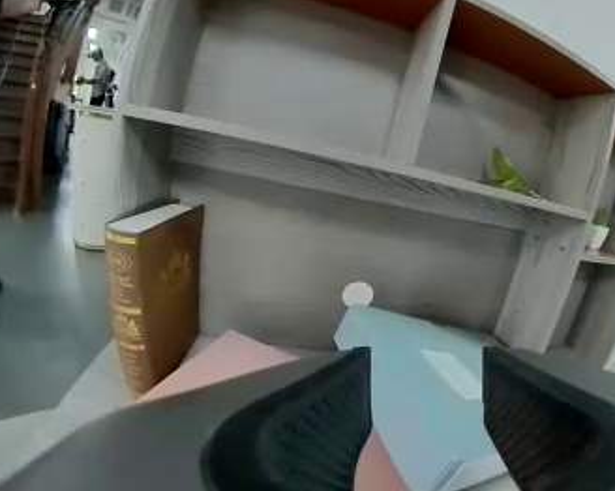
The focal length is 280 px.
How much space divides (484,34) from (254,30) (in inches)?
12.51

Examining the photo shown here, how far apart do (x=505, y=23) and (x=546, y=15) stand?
0.233 metres

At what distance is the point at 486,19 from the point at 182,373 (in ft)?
1.800

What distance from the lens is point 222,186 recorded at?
0.425 meters

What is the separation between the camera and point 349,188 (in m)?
0.402

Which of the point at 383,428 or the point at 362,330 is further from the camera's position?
the point at 362,330

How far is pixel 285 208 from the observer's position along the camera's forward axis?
43.0 cm

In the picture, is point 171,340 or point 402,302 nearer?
point 171,340

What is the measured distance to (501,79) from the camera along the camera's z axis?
336 mm

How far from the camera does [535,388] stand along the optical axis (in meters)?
0.053

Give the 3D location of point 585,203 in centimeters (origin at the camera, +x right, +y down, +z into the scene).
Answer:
(39.9, -5.7, 27.5)

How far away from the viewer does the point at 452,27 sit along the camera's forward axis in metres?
0.272

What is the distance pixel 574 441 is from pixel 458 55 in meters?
0.482

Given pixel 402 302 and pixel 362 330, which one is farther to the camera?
pixel 402 302

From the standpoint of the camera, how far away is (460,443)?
18.3cm

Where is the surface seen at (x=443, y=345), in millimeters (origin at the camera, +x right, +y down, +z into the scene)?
(174, 142, 344)

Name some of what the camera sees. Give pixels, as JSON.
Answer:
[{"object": "small green plant", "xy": [505, 177]}]

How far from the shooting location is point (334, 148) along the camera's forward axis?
0.897ft
